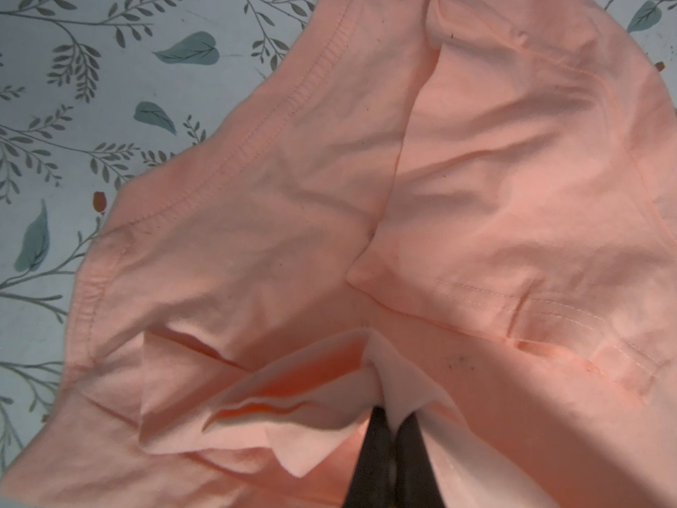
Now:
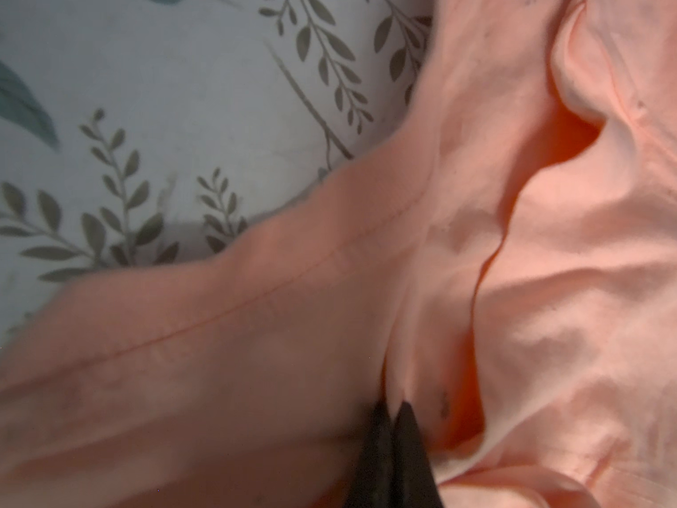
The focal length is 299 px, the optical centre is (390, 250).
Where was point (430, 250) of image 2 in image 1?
[358, 156]
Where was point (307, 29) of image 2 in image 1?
[275, 56]
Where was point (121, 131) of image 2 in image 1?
[197, 122]
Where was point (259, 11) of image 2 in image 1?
[251, 55]
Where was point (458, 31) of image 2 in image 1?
[360, 30]
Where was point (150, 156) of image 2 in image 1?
[210, 131]
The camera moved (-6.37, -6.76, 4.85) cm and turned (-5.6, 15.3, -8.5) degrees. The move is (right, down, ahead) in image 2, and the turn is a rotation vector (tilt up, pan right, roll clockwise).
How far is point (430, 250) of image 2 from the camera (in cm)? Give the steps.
Same point in image 1: (358, 156)
Lens distortion: small
With the camera's turn undone = (358, 156) rotated by (5.6, -15.3, 8.5) degrees = (289, 105)
Shift in y = 105 - 250 = -145 px
Pixels from centre = 105 - 250 = -145 px
Depth = (focal length · move down - pixels from centre · move ahead) / shift = (299 · (-6.76) - (-145) · 4.85) / (-145) = (-2021.24 - (-703.25)) / (-145) = -1317.99 / (-145) = 9.1 cm
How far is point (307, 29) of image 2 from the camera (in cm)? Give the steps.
Same point in image 1: (275, 56)
Lens distortion: small, but non-square pixels can throw off triangulation
Depth ≈ 8.6 cm
